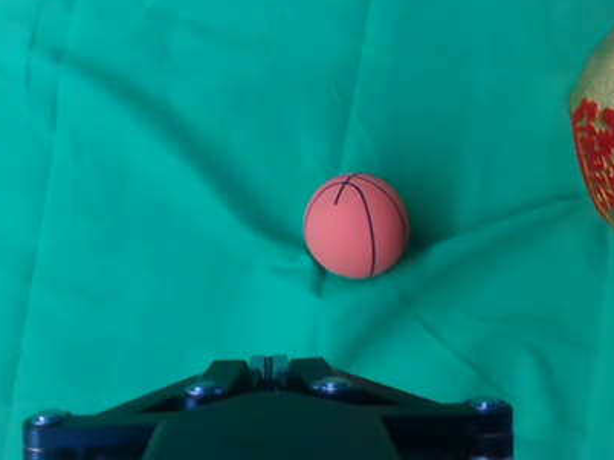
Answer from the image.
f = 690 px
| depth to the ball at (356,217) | 0.375 m |
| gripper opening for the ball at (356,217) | 0.058 m |
